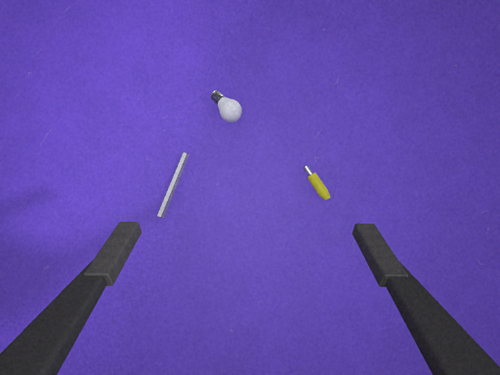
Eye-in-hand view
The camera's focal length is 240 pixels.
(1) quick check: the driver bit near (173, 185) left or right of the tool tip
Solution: left
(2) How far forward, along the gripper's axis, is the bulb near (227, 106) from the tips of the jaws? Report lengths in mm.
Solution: 158 mm
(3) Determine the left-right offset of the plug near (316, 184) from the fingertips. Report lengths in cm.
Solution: 6.6 cm right
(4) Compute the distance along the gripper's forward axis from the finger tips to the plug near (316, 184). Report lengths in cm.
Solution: 11.3 cm
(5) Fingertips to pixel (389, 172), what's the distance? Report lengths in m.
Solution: 0.197 m
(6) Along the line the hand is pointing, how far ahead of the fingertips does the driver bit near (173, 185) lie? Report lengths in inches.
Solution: 4.6 in
